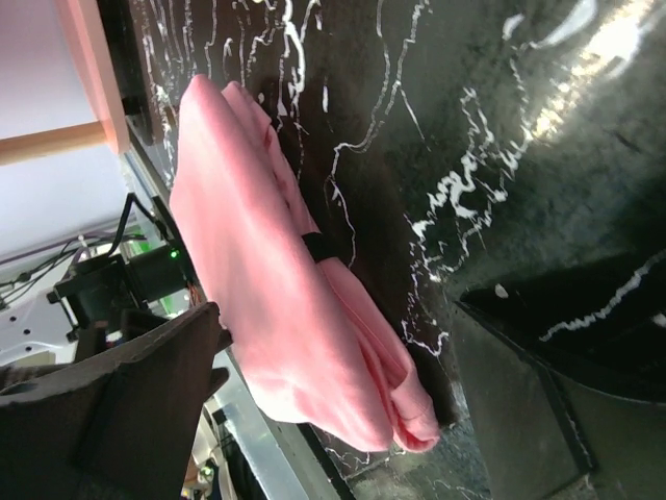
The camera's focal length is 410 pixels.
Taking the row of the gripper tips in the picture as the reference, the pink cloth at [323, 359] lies below it.
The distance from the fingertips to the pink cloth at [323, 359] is 4 cm.
